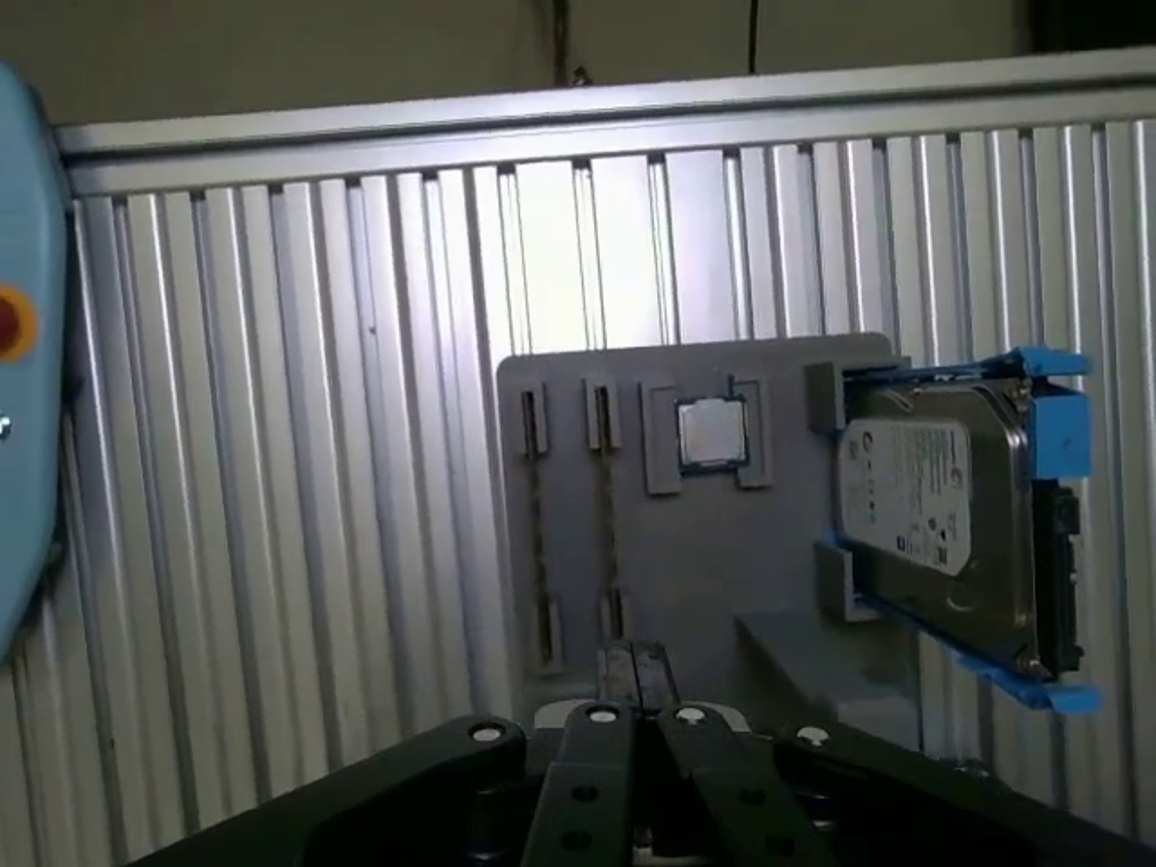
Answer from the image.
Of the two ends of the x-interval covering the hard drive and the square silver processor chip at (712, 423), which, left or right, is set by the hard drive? right
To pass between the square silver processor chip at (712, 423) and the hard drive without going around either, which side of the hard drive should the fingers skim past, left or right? left
